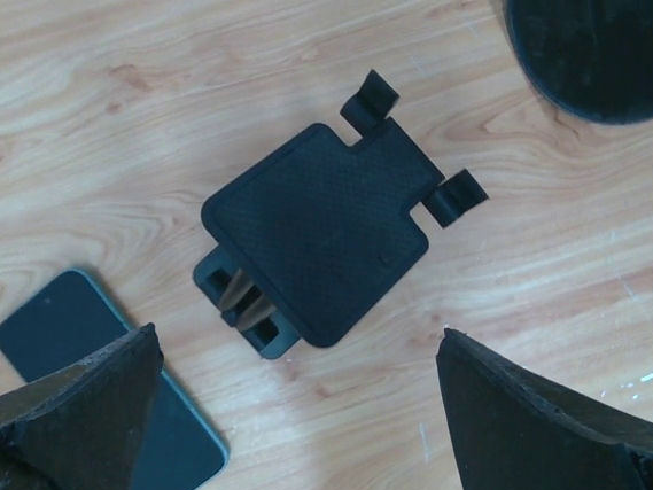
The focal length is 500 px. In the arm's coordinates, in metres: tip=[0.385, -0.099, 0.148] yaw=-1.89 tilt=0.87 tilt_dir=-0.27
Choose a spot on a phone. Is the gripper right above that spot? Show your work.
Phone: pixel (69, 321)
Where the gripper would land: (302, 328)
Error right in the picture ≈ -0.139 m
Error up in the picture ≈ -0.011 m
Picture right, in the arm's axes = (cos(yaw), sin(yaw)) = (cos(-1.89), sin(-1.89)) = (-0.314, -0.949)
Picture up, in the arm's axes = (-sin(yaw), cos(yaw)) = (0.949, -0.314)
Move = error right * picture right + error up * picture up = -0.139 * (-0.314, -0.949) + (-0.011) * (0.949, -0.314) = (0.033, 0.135) m
Target = tip + move = (0.385, -0.099) + (0.033, 0.135) = (0.418, 0.036) m
Distance to move = sqrt(0.033^2 + 0.135^2) = 0.139 m
Lined up (within 0.02 m)? 0.139 >= 0.02, so no
